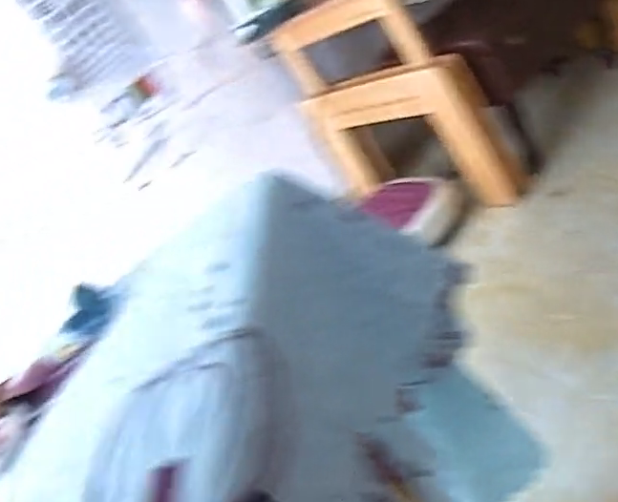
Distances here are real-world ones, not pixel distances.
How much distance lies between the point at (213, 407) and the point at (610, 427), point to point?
That's roughly 868 mm.

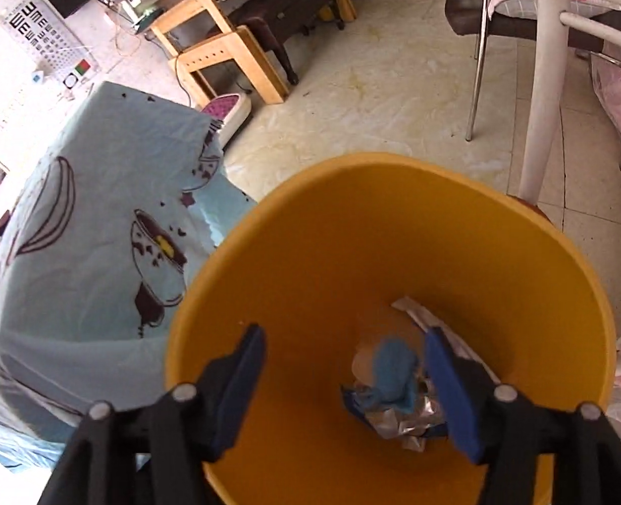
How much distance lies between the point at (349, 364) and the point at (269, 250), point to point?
That's roughly 183 mm.

